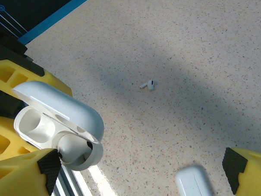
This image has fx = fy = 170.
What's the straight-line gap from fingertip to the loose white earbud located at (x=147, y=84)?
About 0.270 m.

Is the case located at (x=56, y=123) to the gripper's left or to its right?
Left.

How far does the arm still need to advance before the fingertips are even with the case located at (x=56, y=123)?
About 0.018 m.

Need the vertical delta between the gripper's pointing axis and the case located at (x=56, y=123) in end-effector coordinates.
Up 0.009 m.

